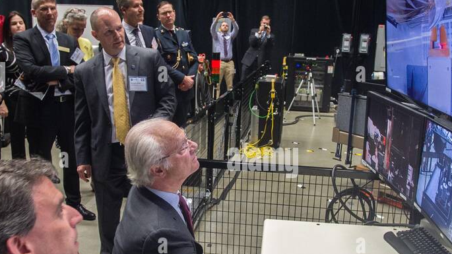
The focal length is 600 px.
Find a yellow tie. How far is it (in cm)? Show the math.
Pixel: (119, 104)
Edge pixels: (115, 59), (123, 142)
Size in pixels = √((123 − 115)² + (142 − 59)²) = 83 px
Physical size ≈ 48.5 cm
Distance = focal length × physical size / size in pixels = 600 × 48.5 / 83 = 350.6 cm
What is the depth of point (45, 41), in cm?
430.8
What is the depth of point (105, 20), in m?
3.359
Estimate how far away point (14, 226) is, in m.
1.532
